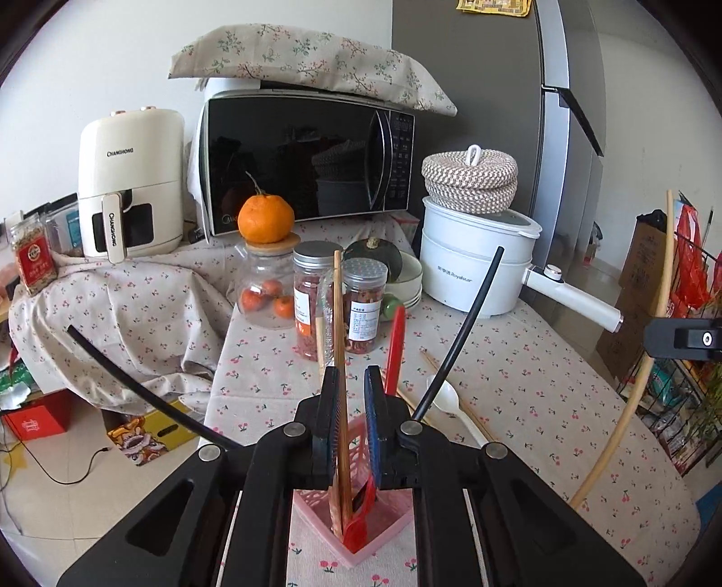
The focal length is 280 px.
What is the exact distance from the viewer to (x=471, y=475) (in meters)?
0.062

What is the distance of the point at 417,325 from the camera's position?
448mm

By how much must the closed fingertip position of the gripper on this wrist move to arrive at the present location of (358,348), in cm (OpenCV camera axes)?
(0.8, 2.6, 25.0)

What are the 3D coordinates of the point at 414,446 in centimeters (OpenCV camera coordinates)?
(1.8, 4.1, 7.1)

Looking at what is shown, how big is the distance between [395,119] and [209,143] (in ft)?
1.291

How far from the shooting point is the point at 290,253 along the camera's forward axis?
0.391 m

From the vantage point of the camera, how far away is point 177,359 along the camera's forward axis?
19.30 inches

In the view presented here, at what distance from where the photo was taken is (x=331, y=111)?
0.431 meters

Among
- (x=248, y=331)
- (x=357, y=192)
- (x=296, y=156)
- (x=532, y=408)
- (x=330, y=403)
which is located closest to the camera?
(x=330, y=403)

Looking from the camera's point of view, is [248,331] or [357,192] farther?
[357,192]

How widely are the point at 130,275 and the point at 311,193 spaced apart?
0.380 metres

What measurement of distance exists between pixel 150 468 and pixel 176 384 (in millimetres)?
245

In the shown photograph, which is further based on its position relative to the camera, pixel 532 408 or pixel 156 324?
pixel 156 324

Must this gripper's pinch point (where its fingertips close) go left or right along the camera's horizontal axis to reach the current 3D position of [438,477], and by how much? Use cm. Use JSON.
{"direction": "right", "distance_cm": 2.2}

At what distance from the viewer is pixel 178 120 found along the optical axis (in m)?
0.369

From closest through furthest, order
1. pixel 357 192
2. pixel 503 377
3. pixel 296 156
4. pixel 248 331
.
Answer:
pixel 503 377 → pixel 248 331 → pixel 296 156 → pixel 357 192

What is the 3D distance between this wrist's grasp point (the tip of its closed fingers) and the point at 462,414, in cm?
23.2

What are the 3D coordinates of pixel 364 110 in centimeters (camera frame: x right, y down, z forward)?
(2.5, -39.4, 46.3)

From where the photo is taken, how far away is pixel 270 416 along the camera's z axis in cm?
27.9

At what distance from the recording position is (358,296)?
1.113ft

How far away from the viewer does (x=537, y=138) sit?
450 mm

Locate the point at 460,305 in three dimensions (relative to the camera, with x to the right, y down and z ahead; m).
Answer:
(0.191, 0.000, 0.468)

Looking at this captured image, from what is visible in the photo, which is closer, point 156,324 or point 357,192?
point 156,324

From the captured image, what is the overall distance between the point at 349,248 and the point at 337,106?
28.6 centimetres

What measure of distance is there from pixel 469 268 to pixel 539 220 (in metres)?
0.301

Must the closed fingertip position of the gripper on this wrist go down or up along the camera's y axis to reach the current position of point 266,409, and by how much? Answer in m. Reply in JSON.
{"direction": "down", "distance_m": 0.084}

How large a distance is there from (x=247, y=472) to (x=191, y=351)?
1.624ft
